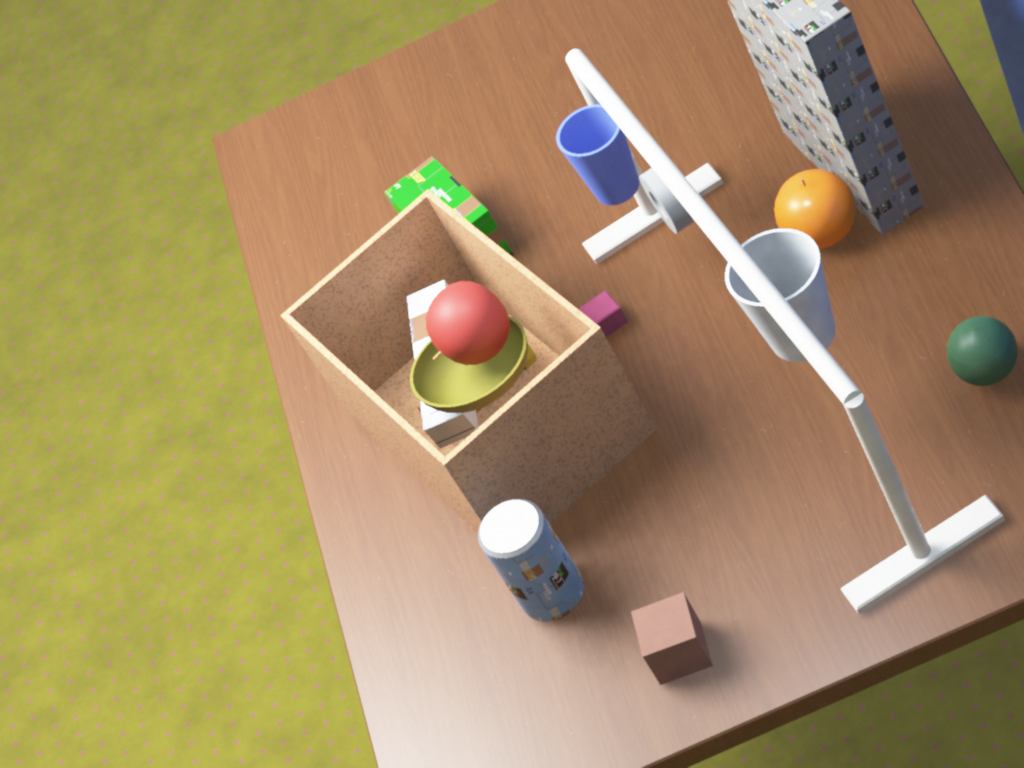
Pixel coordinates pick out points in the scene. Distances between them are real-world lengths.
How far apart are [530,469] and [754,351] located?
0.889 feet

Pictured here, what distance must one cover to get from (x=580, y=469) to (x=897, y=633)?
14.88 inches

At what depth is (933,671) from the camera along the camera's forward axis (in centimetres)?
309.5

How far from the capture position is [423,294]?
2.74m

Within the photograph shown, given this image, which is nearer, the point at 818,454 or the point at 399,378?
the point at 818,454

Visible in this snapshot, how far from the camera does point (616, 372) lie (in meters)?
2.57

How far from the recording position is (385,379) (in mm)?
2816

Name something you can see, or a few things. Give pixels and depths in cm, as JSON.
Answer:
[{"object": "can", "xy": [531, 560], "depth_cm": 247.5}, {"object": "box", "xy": [830, 100], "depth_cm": 254.1}]

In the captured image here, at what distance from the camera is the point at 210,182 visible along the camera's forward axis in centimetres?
407.2

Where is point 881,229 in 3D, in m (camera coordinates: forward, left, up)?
(2.685, -0.375, 0.157)

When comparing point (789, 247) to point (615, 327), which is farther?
point (615, 327)

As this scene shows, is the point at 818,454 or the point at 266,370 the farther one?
the point at 266,370

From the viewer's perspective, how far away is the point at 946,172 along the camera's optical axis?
2.71m

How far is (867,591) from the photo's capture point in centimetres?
242.9

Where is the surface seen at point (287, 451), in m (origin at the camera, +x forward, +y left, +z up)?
(3.677, 0.312, -0.094)

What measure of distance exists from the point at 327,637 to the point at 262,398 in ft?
1.47

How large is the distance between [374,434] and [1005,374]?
0.67 m

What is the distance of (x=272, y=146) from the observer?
3.11 m
